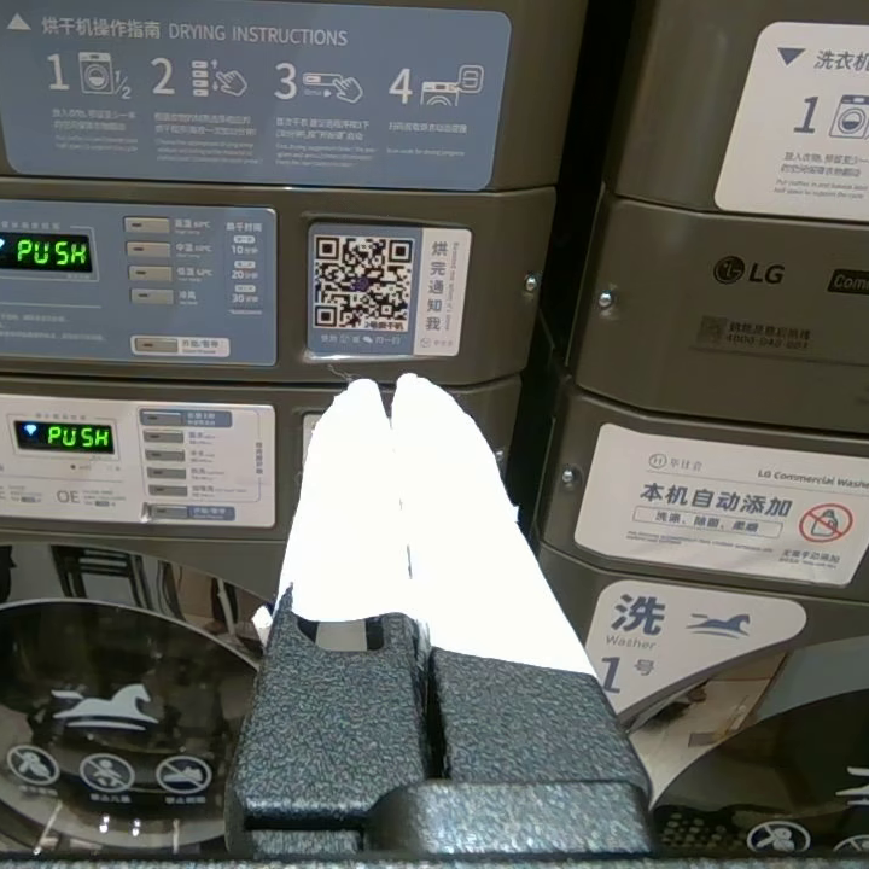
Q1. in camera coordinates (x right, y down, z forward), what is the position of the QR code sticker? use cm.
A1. [2.7, -10.0, 49.2]

